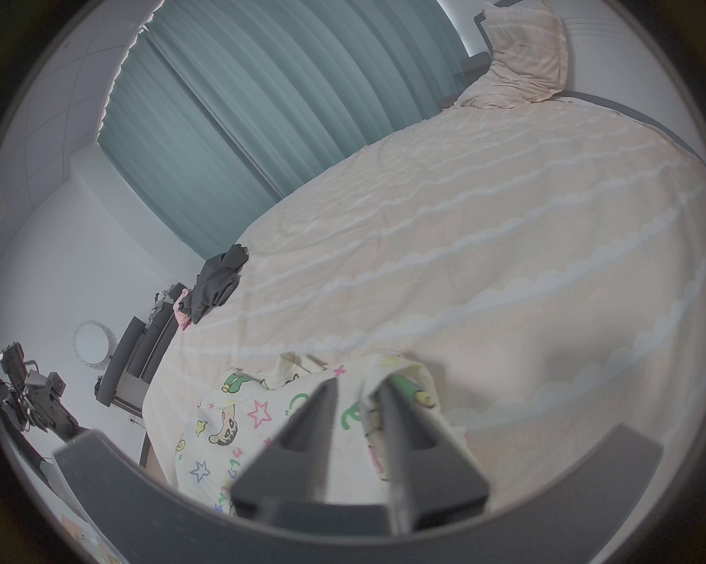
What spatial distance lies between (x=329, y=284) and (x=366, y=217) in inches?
5.63

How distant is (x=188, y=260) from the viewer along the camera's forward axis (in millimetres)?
1920

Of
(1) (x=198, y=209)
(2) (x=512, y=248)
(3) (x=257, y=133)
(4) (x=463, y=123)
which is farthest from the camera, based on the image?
(1) (x=198, y=209)

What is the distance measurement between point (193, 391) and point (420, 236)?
0.486m

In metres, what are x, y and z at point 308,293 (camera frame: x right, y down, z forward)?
(-0.060, 0.016, 0.260)

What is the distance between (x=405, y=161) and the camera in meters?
0.403

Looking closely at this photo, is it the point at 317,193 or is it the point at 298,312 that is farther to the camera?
the point at 317,193

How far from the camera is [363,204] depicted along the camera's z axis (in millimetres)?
357

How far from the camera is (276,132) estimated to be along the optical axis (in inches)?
42.85

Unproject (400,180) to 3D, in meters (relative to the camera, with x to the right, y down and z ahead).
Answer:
(0.095, -0.201, 0.343)

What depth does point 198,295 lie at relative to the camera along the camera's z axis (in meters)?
0.497

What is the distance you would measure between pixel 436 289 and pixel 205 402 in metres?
0.271

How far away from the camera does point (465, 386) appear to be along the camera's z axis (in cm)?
9.9

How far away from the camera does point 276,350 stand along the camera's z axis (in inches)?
8.69

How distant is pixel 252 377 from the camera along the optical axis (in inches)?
7.69

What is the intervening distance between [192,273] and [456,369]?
2.760 meters

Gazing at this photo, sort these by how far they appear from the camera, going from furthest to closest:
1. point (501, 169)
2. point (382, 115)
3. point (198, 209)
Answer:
1. point (198, 209)
2. point (382, 115)
3. point (501, 169)

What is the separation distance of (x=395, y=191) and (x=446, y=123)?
0.482 m

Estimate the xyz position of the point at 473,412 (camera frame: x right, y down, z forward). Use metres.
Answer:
(0.071, 0.077, 0.087)

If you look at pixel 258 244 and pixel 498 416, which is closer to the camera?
pixel 498 416

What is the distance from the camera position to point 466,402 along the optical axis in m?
0.093

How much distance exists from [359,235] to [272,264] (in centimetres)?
23.6

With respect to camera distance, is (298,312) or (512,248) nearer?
(512,248)
